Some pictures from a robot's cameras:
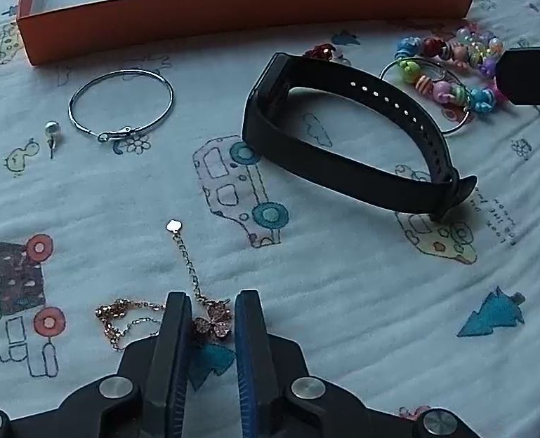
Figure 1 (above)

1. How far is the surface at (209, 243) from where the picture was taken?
15cm
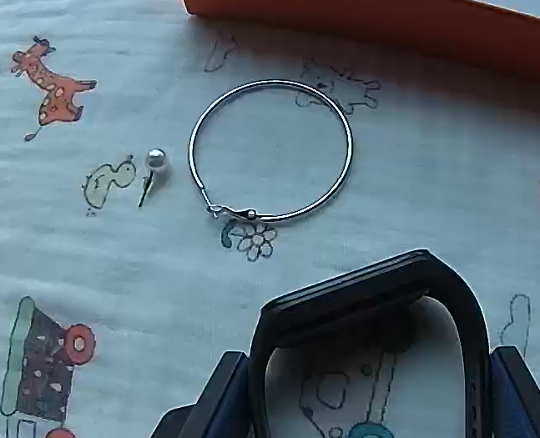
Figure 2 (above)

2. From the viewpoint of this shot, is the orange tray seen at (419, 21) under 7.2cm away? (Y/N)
N
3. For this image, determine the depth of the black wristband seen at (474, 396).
12cm
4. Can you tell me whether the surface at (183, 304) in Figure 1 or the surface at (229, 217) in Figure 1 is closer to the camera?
The surface at (183, 304) in Figure 1
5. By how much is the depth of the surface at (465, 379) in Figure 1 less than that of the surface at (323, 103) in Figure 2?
4cm
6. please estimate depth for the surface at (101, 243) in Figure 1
14cm
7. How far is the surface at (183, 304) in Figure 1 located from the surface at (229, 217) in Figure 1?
5cm
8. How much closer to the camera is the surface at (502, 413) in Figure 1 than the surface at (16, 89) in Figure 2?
6cm
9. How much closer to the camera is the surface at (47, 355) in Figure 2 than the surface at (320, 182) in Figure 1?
2cm
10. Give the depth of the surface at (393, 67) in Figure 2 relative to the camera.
17cm
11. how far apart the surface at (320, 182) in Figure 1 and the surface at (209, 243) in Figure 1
5cm
